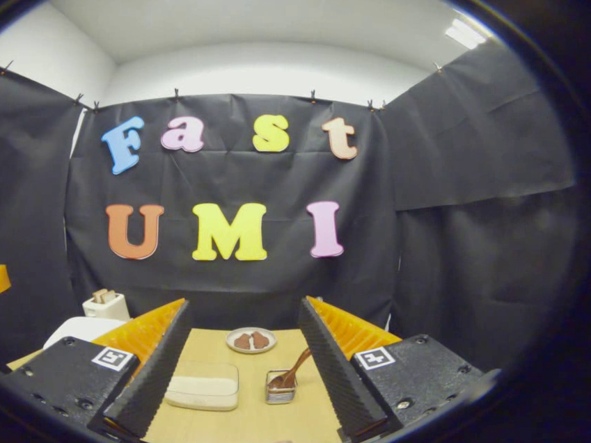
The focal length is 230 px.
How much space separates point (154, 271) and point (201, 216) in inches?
15.50

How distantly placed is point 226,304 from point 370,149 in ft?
4.251

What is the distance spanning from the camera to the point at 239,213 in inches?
41.93

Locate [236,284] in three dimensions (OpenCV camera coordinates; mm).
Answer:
(-270, 342, 998)

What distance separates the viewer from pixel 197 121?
41.15 inches

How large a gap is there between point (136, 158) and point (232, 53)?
1314mm

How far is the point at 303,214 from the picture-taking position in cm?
113.6

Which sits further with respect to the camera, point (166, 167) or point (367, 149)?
point (367, 149)

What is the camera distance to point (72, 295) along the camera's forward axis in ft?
2.029

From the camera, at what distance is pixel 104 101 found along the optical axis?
87.2 centimetres

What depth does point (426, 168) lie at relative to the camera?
1017 millimetres

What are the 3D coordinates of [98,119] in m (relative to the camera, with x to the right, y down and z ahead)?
(-1.048, -0.667, 0.743)

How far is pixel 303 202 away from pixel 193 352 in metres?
0.937

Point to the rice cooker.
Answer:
(81, 329)

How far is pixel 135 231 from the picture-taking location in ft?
2.878

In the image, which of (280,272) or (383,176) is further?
(383,176)

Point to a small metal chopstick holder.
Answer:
(280, 393)

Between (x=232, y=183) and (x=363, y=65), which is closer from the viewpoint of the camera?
(x=232, y=183)

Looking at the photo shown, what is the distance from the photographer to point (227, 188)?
3.490ft
